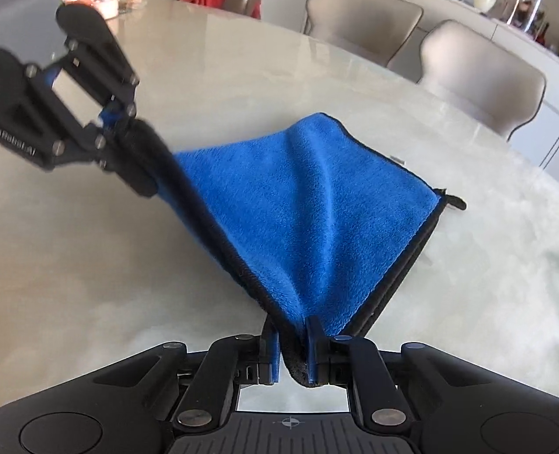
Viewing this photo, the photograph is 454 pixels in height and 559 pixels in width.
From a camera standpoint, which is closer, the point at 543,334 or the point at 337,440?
the point at 337,440

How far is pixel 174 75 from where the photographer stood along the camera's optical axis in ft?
1.475

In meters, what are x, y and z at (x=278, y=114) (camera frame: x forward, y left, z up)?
(0.401, 0.003, 0.144)

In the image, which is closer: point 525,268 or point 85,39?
point 85,39

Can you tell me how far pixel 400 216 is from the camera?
0.275 metres

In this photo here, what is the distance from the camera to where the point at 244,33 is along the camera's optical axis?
24.92 inches

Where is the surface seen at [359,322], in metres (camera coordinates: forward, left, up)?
(0.192, -0.049, -0.059)

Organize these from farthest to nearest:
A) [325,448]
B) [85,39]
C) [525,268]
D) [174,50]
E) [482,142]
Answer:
[174,50]
[482,142]
[525,268]
[85,39]
[325,448]

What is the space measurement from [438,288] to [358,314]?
109mm

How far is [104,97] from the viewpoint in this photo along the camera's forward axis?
0.577 feet

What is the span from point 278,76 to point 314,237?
350mm

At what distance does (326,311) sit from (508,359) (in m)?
0.185

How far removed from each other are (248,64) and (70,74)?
0.397 meters

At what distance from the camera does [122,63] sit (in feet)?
0.595

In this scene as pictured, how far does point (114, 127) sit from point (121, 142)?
0.014m

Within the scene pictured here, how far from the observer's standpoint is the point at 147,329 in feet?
0.657

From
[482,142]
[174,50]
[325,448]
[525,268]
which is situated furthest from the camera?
[174,50]

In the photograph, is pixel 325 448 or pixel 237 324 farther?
pixel 237 324

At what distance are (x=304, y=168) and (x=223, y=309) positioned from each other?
0.149 meters

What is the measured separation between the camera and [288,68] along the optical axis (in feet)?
1.690

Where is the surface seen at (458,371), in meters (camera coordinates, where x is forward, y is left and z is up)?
(0.067, -0.044, -0.036)

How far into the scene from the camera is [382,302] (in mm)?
228

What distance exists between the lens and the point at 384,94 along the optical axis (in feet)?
1.673
